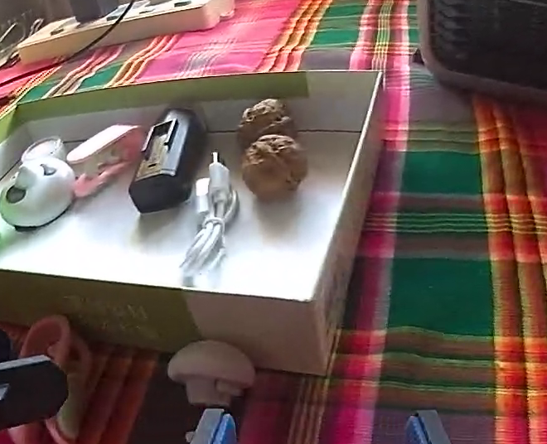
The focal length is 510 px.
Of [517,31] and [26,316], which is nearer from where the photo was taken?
[26,316]

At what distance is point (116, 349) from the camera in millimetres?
177

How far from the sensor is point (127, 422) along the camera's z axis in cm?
15.2

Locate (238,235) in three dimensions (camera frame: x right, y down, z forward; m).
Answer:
(-0.015, 0.006, 0.211)

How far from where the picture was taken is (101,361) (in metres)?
0.174

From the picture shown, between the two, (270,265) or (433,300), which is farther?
(270,265)

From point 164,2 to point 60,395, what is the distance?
1.477 ft

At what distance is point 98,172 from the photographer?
0.840 ft

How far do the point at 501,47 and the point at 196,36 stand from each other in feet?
0.938

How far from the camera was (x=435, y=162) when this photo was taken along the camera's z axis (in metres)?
0.230

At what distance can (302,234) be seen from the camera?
20.4cm

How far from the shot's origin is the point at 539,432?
0.403 feet

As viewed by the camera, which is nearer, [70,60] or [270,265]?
[270,265]

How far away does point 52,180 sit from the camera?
249 millimetres

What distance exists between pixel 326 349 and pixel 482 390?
50mm

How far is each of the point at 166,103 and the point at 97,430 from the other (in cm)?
18.4

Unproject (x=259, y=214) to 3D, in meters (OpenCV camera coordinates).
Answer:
(-0.006, -0.003, 0.218)
